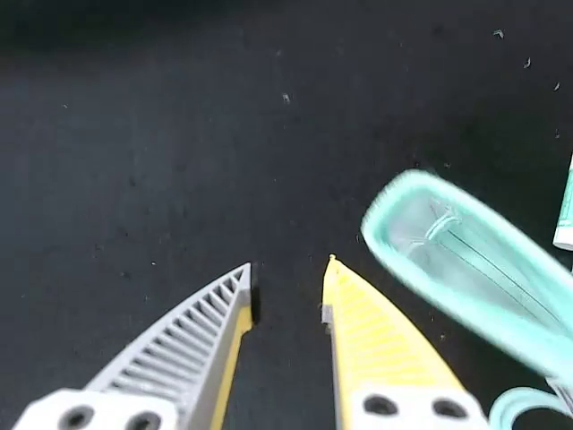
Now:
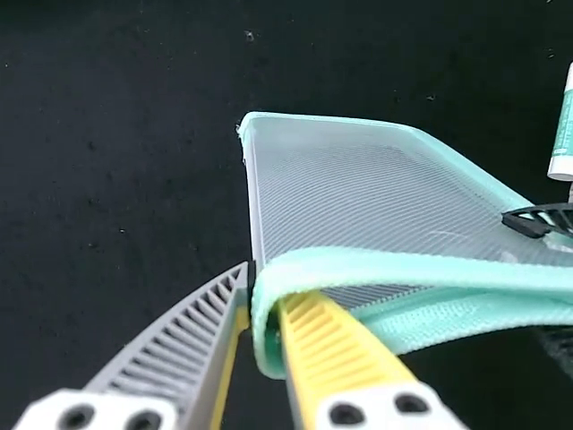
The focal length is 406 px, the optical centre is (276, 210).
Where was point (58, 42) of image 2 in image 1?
[114, 88]
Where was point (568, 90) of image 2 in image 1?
[571, 169]
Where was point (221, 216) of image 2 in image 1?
[247, 256]
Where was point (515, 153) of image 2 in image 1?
[523, 221]
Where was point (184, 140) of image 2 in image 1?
[219, 183]
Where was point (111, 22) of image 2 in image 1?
[163, 75]
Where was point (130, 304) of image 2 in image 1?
hidden
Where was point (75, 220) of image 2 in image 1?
[110, 249]
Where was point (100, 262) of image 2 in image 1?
[129, 290]
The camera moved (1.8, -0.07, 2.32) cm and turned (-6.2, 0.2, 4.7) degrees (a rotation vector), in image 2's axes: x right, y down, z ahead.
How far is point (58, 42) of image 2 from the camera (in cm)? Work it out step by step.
Same point in image 1: (114, 88)
Lens distortion: small
With the camera's turn undone = (114, 88) rotated by (6.2, -0.2, -4.7) degrees = (94, 53)
Parallax in x = 94 − 58 = 36 px
Pixels from centre = 94 − 276 = -182 px
Depth = (focal length × move right − pixels from centre × move ahead) ÷ parallax = (406 × 1.8 − (-182) × 2.32) ÷ 36 = (730.8 − (-422.24)) ÷ 36 = 1153.04 ÷ 36 = 32.0 cm
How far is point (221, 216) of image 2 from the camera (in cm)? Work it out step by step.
Same point in image 1: (247, 256)
Lens distortion: small
With the camera's turn undone = (247, 256) rotated by (6.2, -0.2, -4.7) degrees = (248, 214)
Parallax in x = 248 − 221 = 27 px
Pixels from centre = 248 − 276 = -28 px
Depth = (focal length × move right − pixels from centre × move ahead) ÷ parallax = (406 × 1.8 − (-28) × 2.32) ÷ 27 = (730.8 − (-64.96)) ÷ 27 = 795.76 ÷ 27 = 29.5 cm
